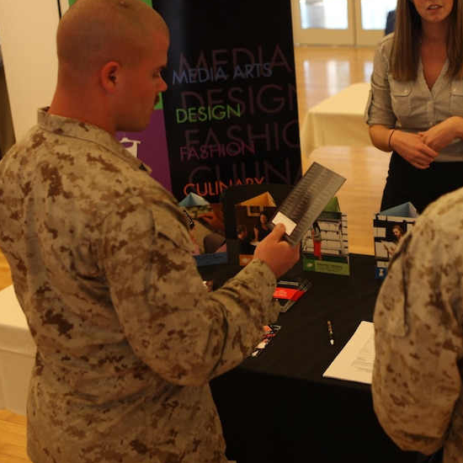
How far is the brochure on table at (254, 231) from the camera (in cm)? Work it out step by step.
Edge pixels: (242, 201), (246, 265)
Real size ≈ 19.9 cm
Size in the image = √((246 − 242)² + (265 − 201)²) = 64 px
Focal length ≈ 770 px
Depth = focal length × real size ÷ size in the image = 770 × 19.9 ÷ 64 = 239.4 cm
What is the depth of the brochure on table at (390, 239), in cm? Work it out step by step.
Edge pixels: (414, 207), (375, 277)
Real size ≈ 23.4 cm
Size in the image = √((414 − 375)² + (277 − 207)²) = 80 px
Depth = focal length × real size ÷ size in the image = 770 × 23.4 ÷ 80 = 225.2 cm
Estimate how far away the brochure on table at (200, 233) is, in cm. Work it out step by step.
Edge pixels: (192, 192), (214, 264)
Real size ≈ 24.5 cm
Size in the image = √((214 − 192)² + (264 − 192)²) = 75 px
Depth = focal length × real size ÷ size in the image = 770 × 24.5 ÷ 75 = 251.5 cm
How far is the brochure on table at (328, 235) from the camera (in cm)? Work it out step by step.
Edge pixels: (334, 196), (334, 274)
Real size ≈ 23.9 cm
Size in the image = 274 − 196 = 78 px
Depth = focal length × real size ÷ size in the image = 770 × 23.9 ÷ 78 = 235.9 cm
